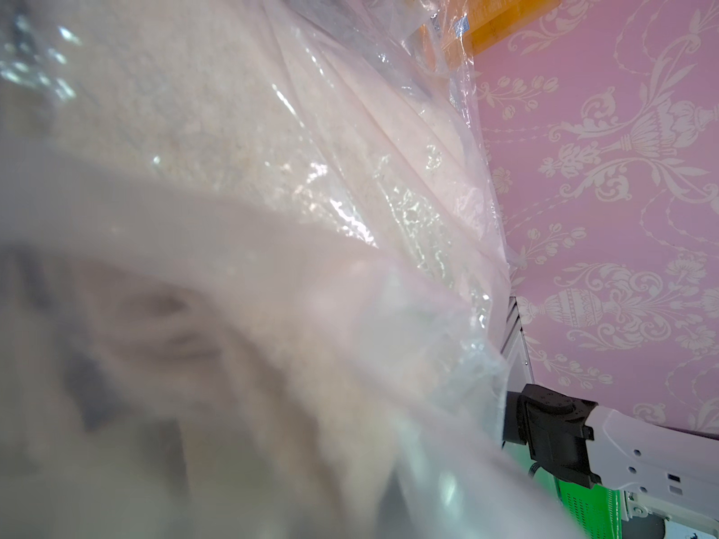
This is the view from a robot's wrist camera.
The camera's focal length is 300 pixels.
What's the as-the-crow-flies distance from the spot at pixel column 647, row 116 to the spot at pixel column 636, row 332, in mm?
That's roughly 364 mm.
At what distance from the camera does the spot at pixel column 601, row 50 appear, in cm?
Maybe 49.6 cm.
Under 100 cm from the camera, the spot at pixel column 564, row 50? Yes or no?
yes
